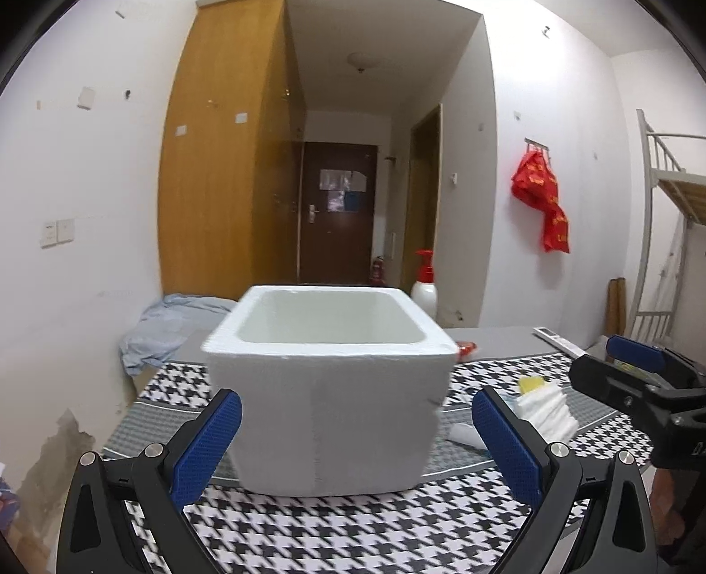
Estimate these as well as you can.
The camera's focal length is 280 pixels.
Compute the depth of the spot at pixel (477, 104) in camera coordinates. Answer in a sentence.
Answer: Along the camera's viewing axis, the spot at pixel (477, 104) is 138 cm out.
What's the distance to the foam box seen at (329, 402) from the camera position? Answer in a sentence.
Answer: Along the camera's viewing axis, the foam box seen at (329, 402) is 18 cm out.
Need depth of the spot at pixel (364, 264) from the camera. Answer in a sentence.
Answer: As far as I can tell, the spot at pixel (364, 264) is 406 cm from the camera.
